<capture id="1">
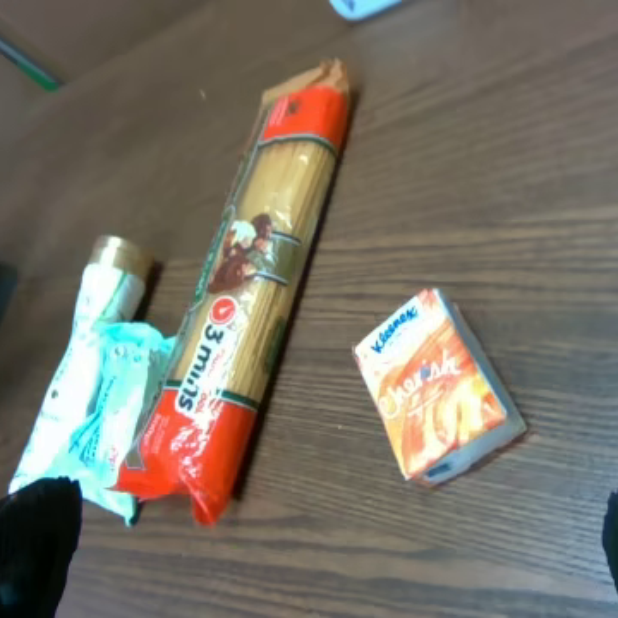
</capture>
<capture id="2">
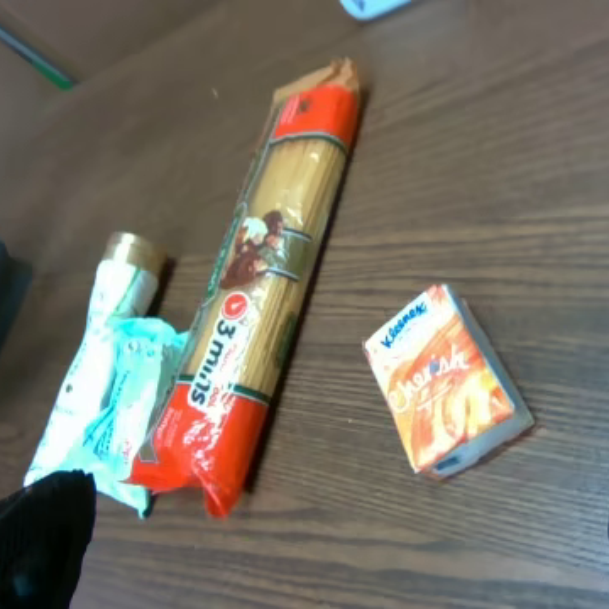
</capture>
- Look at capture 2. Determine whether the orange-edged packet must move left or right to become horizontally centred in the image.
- Left
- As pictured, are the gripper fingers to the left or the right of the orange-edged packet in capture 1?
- Left
